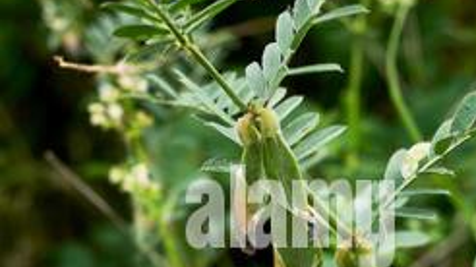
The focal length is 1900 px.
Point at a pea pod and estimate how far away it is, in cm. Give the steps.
Pixel: (248, 178)
Endpoints: (244, 250), (250, 113)
Span in pixels = sqrt((250 - 244)**2 + (250 - 113)**2) = 137 px
True span ~ 3.0 cm
Distance = focal length * true span / span in pixels = 1900 * 3.0 / 137 = 41.6 cm
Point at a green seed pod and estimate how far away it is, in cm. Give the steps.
Pixel: (281, 163)
Endpoints: (262, 109), (300, 211)
Span in pixels = sqrt((300 - 262)**2 + (211 - 109)**2) = 109 px
True span ~ 2.4 cm
Distance = focal length * true span / span in pixels = 1900 * 2.4 / 109 = 41.8 cm
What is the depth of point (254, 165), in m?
0.421
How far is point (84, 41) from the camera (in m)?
0.593
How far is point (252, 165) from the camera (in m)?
0.421
